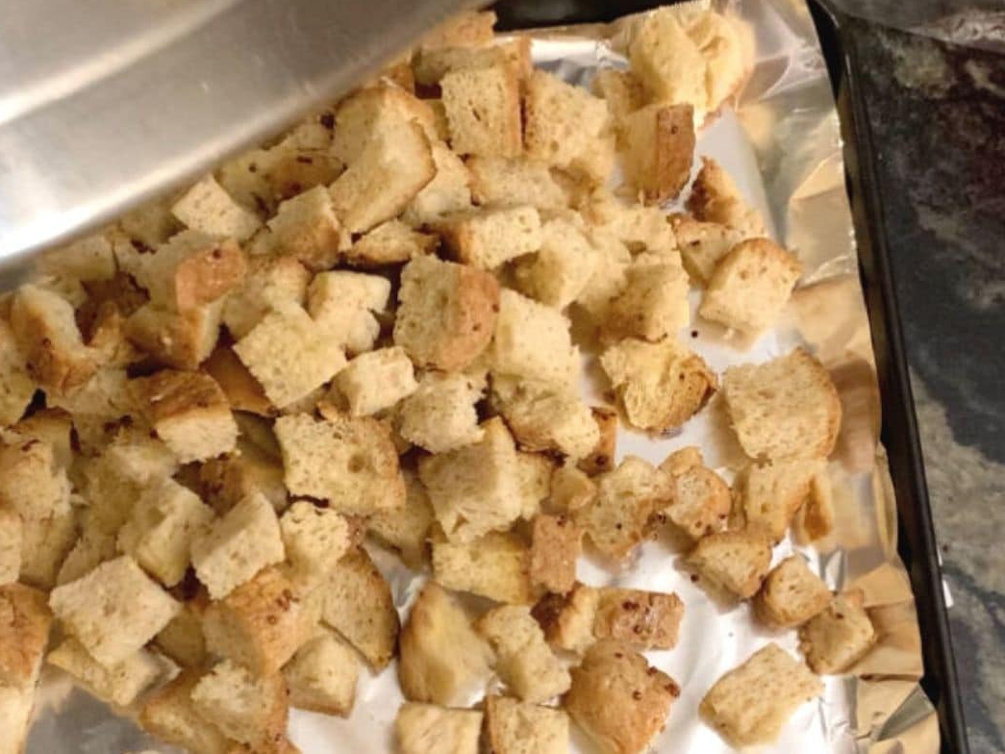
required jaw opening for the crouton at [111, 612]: 0.9 inches.
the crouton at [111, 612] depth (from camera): 17.2 inches.
